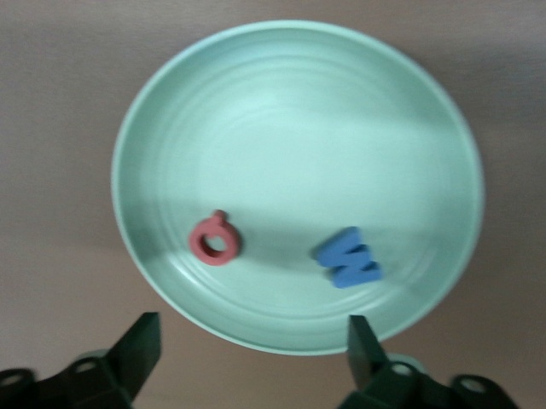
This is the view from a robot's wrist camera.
Q: width of the plate?
A) 42 cm B) 198 cm C) 91 cm D) 19 cm
A: D)
